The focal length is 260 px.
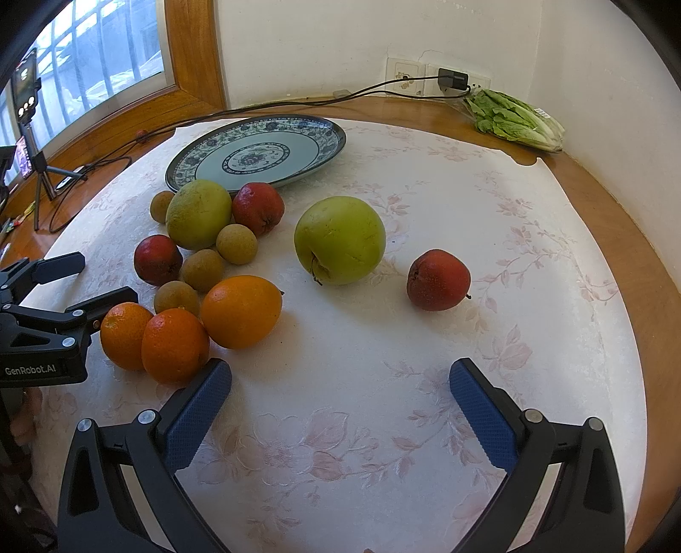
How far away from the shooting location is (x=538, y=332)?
12.2 cm

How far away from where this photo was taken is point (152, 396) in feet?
0.321

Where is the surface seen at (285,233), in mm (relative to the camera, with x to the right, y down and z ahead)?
(-38, -34, 167)

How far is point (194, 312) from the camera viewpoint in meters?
0.118

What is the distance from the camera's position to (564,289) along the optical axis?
0.456 ft

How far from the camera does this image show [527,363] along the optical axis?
0.367ft

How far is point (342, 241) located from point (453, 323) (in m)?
0.071

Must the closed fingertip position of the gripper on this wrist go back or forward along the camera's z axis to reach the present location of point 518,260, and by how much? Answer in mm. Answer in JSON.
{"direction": "forward", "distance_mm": 25}

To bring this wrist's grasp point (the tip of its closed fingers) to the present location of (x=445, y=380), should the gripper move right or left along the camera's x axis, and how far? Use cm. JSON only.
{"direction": "right", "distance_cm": 4.6}

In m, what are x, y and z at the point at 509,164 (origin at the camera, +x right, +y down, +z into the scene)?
(0.204, -0.149, 0.252)

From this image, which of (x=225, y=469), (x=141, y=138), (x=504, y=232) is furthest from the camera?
(x=141, y=138)

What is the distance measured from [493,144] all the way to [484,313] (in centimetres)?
33.9

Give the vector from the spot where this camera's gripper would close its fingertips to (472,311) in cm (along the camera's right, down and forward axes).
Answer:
(7.0, -2.2, 0.3)

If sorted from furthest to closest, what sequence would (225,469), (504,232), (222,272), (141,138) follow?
(141,138)
(504,232)
(222,272)
(225,469)

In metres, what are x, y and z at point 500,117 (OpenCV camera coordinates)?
(0.279, -0.300, 0.334)

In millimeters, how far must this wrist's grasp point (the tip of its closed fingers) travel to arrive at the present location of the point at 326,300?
31

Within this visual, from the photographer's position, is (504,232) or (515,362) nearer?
(515,362)

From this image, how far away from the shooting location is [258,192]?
0.150 metres

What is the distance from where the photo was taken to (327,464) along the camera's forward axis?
0.290ft

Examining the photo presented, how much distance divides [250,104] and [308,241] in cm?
49.2

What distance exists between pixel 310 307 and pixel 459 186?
17.3 cm

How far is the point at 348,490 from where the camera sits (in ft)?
0.268

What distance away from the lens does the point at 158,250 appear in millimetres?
123

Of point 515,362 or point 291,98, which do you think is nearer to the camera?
point 515,362

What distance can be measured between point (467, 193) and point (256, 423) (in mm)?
228

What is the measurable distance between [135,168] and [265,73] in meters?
0.312

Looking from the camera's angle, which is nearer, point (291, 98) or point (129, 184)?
point (129, 184)
